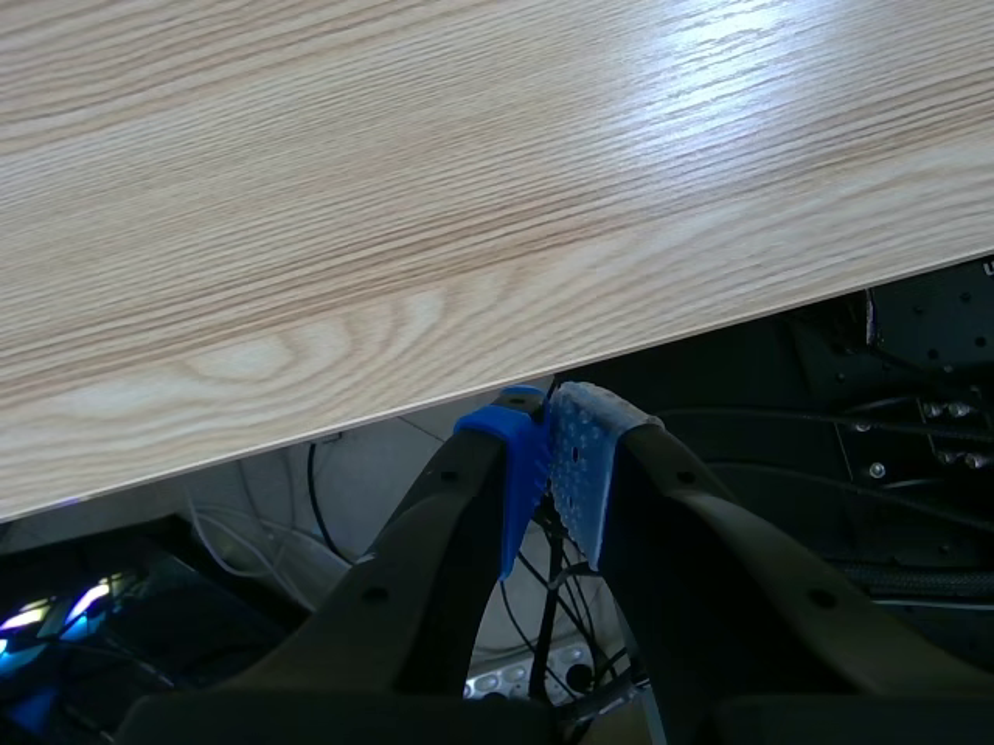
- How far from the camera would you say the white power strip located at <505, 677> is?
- ~880 mm
